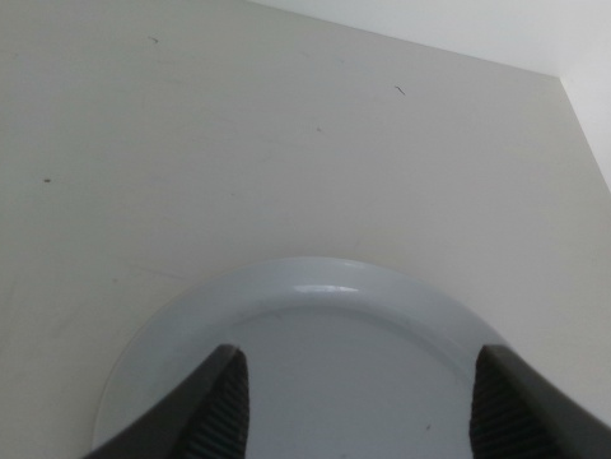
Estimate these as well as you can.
From the viewpoint of this photo, the surface at (434,203) is 38.9 cm away.
Measured from the camera, the surface at (60,365) is 25.2 cm away.
For the surface at (471,117) versus the surface at (591,297), the deeper object is the surface at (471,117).
